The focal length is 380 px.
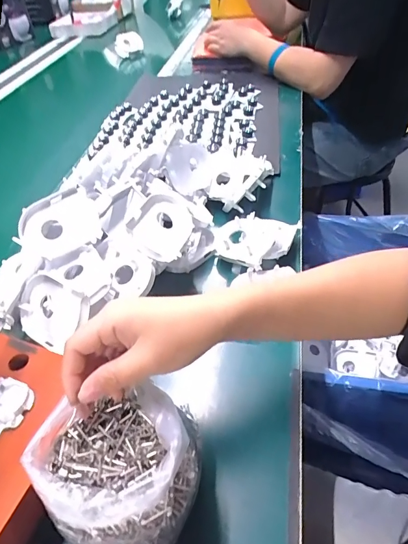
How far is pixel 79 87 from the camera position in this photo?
154.2 centimetres

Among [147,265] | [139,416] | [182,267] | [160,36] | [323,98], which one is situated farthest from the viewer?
[160,36]

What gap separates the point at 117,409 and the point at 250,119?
0.65 m

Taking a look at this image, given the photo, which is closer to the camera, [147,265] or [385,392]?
[147,265]

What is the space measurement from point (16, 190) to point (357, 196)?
1538 millimetres

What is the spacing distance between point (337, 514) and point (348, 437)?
98 mm

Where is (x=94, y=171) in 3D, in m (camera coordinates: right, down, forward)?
(-0.142, -0.130, 0.493)

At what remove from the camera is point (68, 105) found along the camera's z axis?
5.227 ft

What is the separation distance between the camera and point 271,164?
0.62m

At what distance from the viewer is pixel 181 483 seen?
0.25 metres

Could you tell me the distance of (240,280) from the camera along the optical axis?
47.2 centimetres

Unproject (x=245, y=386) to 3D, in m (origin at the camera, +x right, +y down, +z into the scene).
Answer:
(0.046, 0.125, 0.416)

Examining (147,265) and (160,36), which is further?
(160,36)

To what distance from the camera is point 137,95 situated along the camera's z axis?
0.83m

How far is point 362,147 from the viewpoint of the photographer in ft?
3.35

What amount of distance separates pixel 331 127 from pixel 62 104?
3.711ft

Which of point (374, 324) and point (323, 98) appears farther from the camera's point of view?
point (323, 98)

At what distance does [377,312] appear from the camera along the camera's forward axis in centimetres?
33.4

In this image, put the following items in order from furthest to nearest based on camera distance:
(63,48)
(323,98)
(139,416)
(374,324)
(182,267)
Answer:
(63,48) → (323,98) → (182,267) → (374,324) → (139,416)

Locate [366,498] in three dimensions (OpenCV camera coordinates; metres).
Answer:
(0.201, 0.280, 0.470)

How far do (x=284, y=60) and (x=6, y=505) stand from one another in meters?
0.95

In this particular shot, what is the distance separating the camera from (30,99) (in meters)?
1.54

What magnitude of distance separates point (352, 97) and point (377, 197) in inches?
25.92
